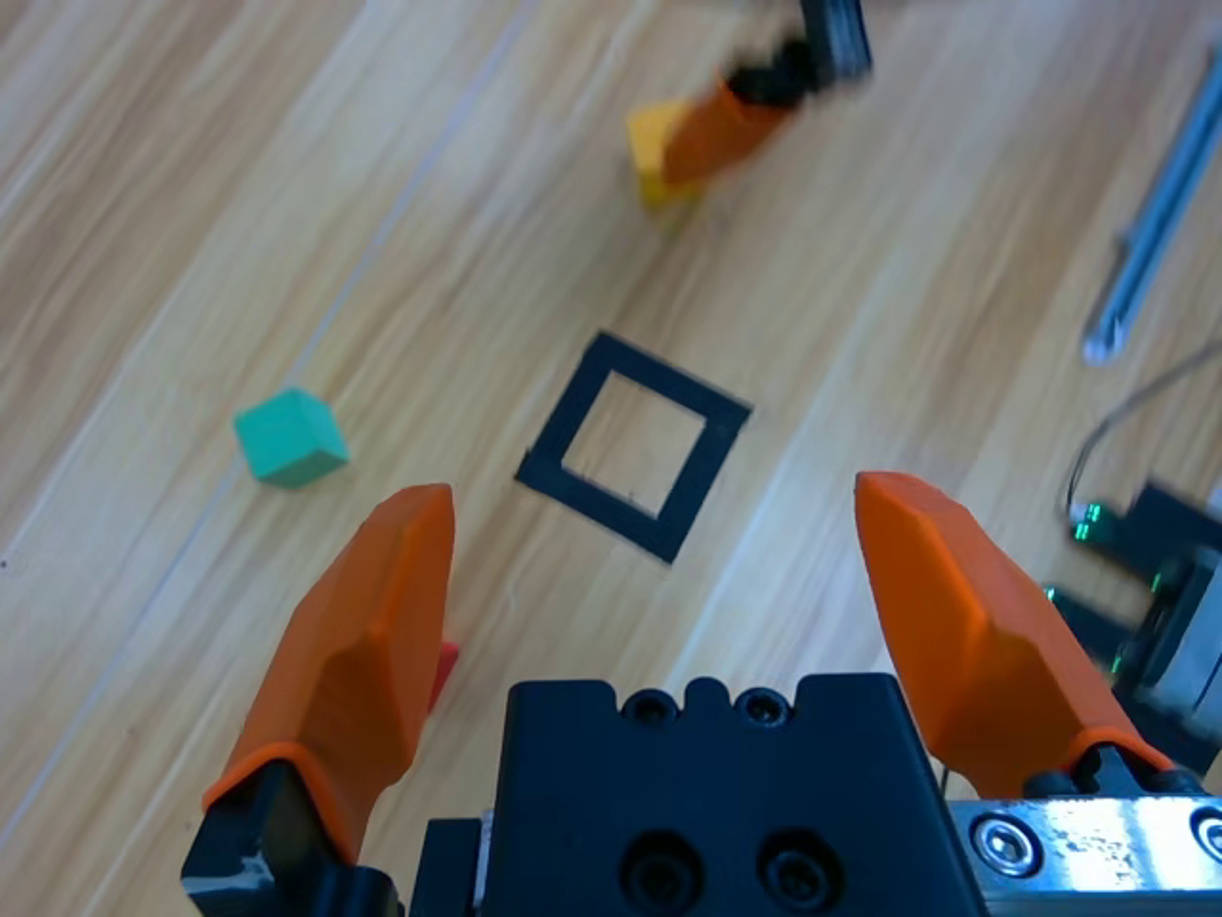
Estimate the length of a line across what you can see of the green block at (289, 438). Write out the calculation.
True size ~ 5.2 cm
Edges: (270, 399), (311, 481)
Size in pixels = sqrt((311 - 270)**2 + (481 - 399)**2) = 92 px
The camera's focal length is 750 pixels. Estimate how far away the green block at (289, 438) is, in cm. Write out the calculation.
Distance from the camera = focal length * true size / size in pixels = 750 * 5.2 / 92 = 42.4 cm
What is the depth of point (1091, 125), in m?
0.441
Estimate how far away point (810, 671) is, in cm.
39.9
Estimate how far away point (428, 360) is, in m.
0.452
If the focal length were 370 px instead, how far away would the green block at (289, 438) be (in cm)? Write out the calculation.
Distance from the camera = focal length * true size / size in pixels = 370 * 5.2 / 92 = 20.9 cm
